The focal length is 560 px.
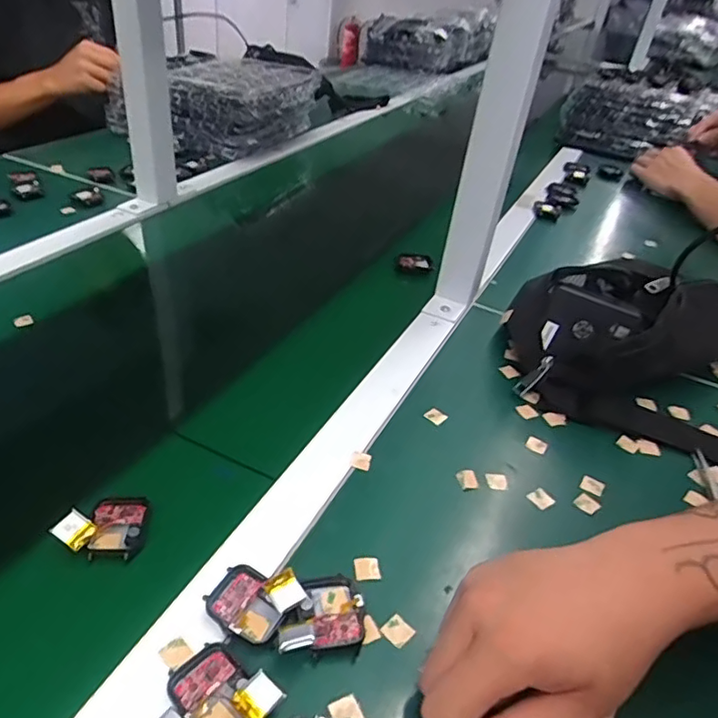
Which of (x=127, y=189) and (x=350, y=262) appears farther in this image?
(x=350, y=262)

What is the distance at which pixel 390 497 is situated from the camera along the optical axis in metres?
0.41

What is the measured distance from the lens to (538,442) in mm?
480

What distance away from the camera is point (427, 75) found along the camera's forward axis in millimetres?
1860

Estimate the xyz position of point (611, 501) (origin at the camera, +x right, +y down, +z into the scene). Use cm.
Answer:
(19.2, 10.9, 43.9)

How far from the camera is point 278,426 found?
2.111 feet

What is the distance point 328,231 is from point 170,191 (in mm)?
510

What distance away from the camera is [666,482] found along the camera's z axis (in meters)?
0.47

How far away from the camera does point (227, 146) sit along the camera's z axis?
3.171ft

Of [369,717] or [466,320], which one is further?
[466,320]

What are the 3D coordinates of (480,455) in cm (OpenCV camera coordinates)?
(9.7, 7.8, 45.8)

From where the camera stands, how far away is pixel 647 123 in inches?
53.25

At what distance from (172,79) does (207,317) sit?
16.31 inches

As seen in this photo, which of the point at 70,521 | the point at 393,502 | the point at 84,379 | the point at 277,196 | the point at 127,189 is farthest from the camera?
the point at 277,196

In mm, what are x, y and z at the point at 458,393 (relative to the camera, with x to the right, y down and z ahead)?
(88, 32, 513)

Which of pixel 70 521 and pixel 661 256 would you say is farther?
pixel 661 256

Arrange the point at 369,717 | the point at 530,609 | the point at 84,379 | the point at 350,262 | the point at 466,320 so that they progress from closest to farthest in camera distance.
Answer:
the point at 530,609, the point at 369,717, the point at 466,320, the point at 84,379, the point at 350,262

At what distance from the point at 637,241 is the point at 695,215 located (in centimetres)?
25.6

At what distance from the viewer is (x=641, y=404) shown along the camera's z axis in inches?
21.45

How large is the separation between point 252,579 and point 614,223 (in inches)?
32.90

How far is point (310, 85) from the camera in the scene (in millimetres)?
1123

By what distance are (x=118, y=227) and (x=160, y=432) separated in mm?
444

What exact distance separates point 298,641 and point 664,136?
145.0cm
